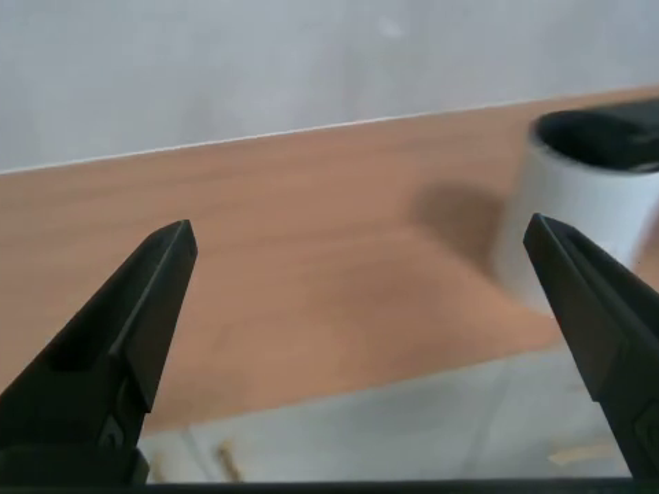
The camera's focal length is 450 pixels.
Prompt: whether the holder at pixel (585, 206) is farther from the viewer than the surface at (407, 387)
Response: no

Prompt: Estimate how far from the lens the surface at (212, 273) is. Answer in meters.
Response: 0.626 meters

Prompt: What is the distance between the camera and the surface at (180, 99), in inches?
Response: 33.4 inches

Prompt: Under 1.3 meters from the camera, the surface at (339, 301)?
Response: yes

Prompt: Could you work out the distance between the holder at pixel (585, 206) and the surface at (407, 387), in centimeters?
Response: 28.1 centimeters

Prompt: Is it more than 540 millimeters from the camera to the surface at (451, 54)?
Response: yes

